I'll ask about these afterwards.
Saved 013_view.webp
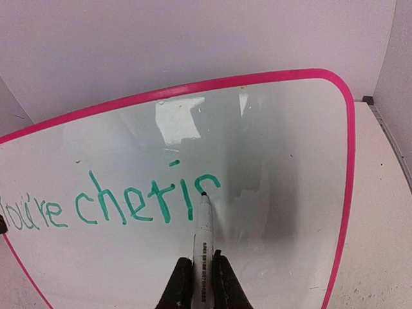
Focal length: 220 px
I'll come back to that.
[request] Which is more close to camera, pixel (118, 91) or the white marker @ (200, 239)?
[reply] The white marker @ (200, 239).
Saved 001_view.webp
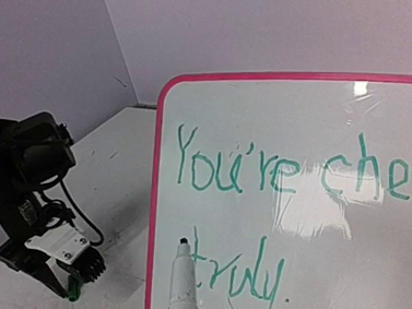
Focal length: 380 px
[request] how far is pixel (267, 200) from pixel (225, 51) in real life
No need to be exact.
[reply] Approximately 0.55 m.
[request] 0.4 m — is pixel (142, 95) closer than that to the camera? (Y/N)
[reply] N.
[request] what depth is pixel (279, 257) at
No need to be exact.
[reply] Approximately 0.27 m.
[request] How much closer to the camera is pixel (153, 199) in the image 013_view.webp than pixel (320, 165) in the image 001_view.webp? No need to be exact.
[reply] 0.11 m.
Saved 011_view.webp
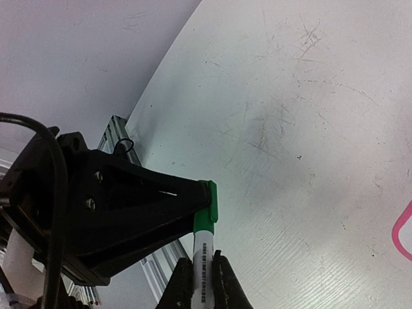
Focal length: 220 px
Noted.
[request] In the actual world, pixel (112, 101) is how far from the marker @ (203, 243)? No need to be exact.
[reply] Approximately 0.53 m.
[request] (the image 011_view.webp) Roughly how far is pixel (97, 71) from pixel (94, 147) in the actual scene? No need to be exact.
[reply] Approximately 0.23 m.
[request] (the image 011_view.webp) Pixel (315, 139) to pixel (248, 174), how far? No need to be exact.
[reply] Approximately 0.09 m.
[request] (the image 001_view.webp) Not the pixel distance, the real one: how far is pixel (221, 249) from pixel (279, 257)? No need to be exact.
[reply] Approximately 0.05 m.
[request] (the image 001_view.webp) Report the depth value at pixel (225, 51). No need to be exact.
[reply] Approximately 0.77 m.
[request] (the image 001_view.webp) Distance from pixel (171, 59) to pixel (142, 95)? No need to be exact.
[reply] Approximately 0.19 m.
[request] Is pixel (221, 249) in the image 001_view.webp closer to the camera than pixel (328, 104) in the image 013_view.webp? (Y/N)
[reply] N.
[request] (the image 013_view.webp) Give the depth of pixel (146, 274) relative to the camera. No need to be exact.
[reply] Approximately 0.17 m.
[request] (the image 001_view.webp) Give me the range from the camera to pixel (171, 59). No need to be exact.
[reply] Approximately 0.87 m.
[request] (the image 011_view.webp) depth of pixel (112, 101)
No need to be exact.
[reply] Approximately 0.54 m.
